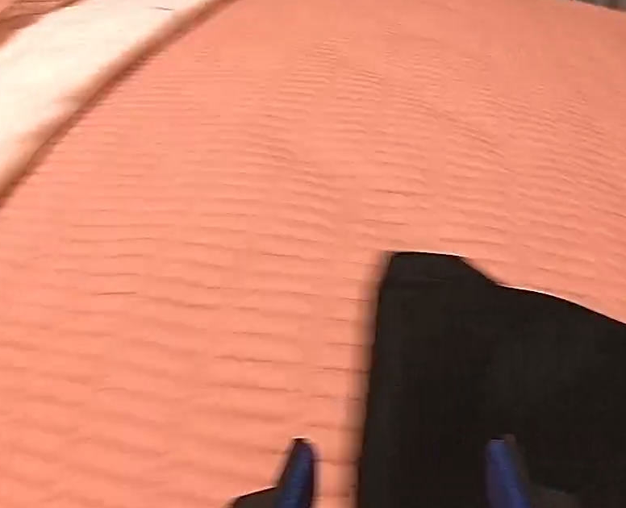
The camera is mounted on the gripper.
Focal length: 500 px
What's the camera's distance to the spot at pixel (465, 325)?
A: 249 millimetres
B: 116 millimetres
A
Looking at this photo, is the spot at pixel (98, 314) farther from the camera than the spot at pixel (99, 486)?
A: No
B: Yes
B
Distance to the spot at pixel (52, 230) exceeds distance to the spot at pixel (276, 281) by how much?
A: 94 millimetres
B: 30 millimetres
C: 64 millimetres
D: 44 millimetres
C
Need to know the nearer one: the spot at pixel (162, 397) or the spot at pixel (295, 187).
A: the spot at pixel (162, 397)
B: the spot at pixel (295, 187)
A
